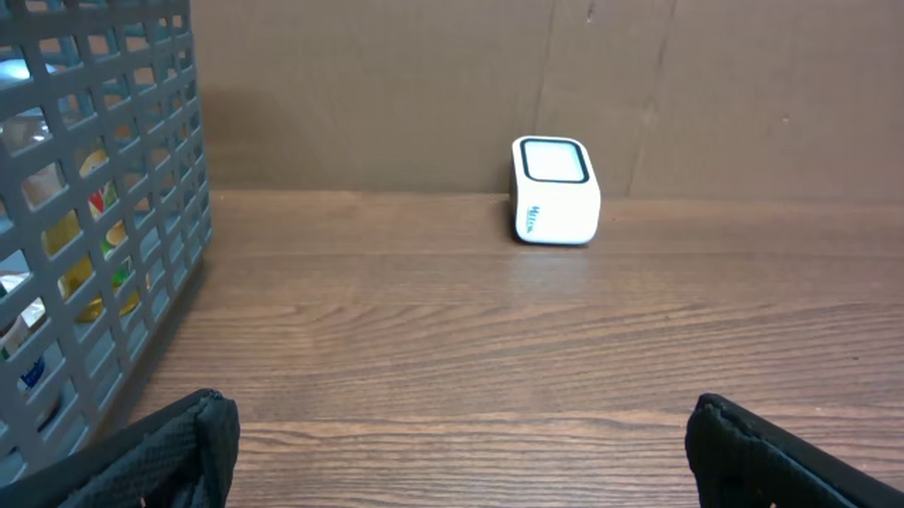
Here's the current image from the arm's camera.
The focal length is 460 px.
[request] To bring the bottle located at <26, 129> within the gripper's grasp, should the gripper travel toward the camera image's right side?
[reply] no
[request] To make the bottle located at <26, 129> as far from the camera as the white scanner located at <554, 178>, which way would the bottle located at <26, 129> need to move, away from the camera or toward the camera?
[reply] away from the camera
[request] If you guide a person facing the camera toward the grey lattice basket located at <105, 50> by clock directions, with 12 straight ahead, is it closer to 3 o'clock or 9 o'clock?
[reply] 3 o'clock
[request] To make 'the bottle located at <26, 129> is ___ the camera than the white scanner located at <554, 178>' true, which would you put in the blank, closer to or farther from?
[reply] closer to
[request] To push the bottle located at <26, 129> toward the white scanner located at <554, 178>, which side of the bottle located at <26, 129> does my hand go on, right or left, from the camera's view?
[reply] left
